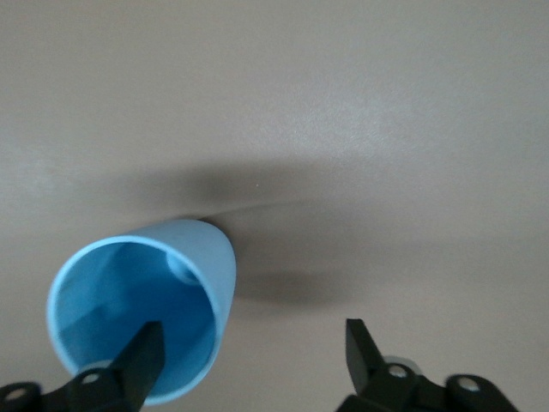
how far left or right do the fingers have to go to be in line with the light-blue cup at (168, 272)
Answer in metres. The lateral offset of the light-blue cup at (168, 272) from the gripper fingertips is 0.073 metres left.
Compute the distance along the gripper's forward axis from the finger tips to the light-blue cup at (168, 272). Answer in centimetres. The along-axis distance from the fingertips to the light-blue cup at (168, 272) works out to 9.5 centimetres.
